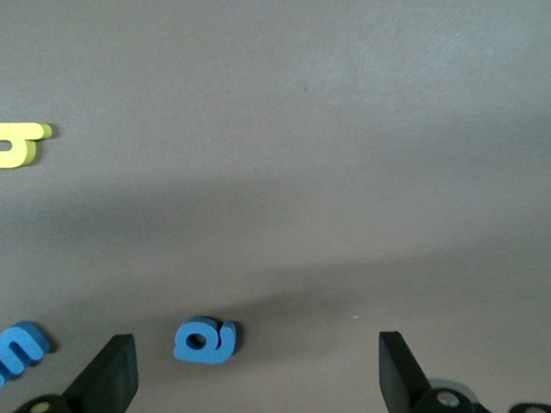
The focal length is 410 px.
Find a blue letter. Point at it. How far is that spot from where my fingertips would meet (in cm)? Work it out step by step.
Where the fingertips would meet: at (258, 338), depth: about 16.4 cm
Blue letter: at (199, 342), depth: about 23.4 cm
Ahead = object depth - fingertip depth = 23.4 - 16.4 = 7.0 cm
Right of the fingertips: about -3.8 cm
Down from the fingertips: about 2.8 cm
Straight-line distance = sqrt(ahead^2 + right^2 + down^2) = sqrt(7.0^2 + (-3.8)^2 + 2.8^2) = 8.4 cm
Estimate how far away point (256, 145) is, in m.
0.223
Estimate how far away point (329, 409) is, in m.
0.243
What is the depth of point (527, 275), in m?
0.238
